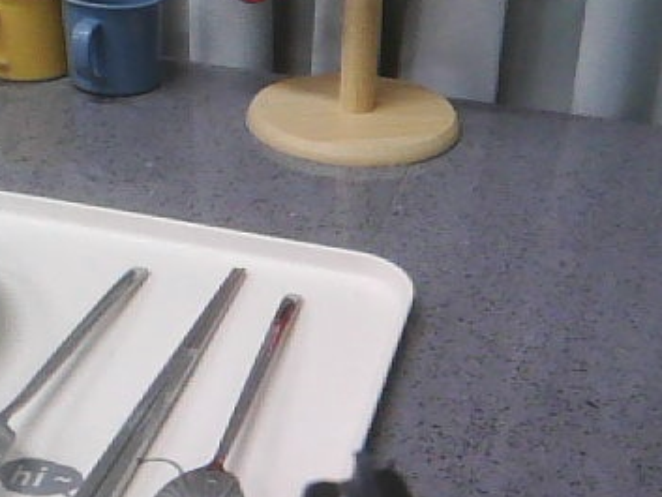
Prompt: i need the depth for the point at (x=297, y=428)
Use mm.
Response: 369 millimetres

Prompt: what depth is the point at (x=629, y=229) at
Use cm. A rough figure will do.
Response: 54 centimetres

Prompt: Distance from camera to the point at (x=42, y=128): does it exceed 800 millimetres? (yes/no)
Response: no

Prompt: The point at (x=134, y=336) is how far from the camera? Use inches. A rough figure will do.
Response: 16 inches

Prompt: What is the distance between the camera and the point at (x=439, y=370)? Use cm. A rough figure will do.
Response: 41 centimetres

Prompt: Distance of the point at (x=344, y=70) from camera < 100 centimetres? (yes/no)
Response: yes

